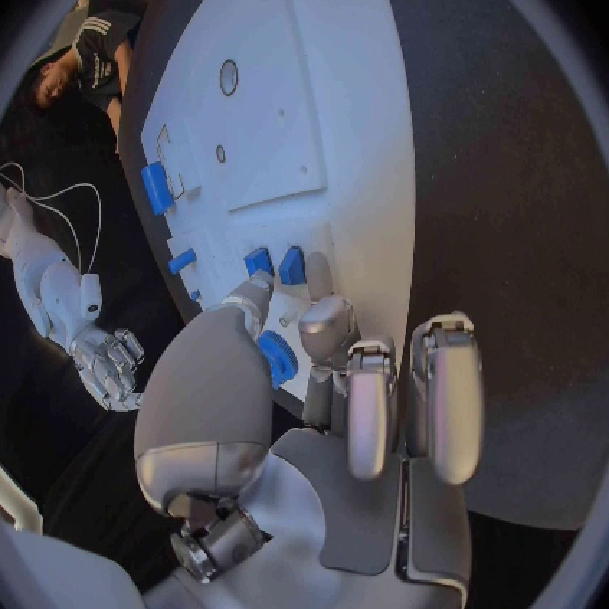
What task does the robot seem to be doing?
The robot seems to be handling small blue parts on a white board.
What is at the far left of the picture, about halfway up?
a white robot arm and hand
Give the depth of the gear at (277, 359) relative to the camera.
Looks like 22.7 centimetres.
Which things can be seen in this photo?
robot hands, white board, blue parts, a person, white cable, dark table
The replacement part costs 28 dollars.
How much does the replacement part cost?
28 dollars
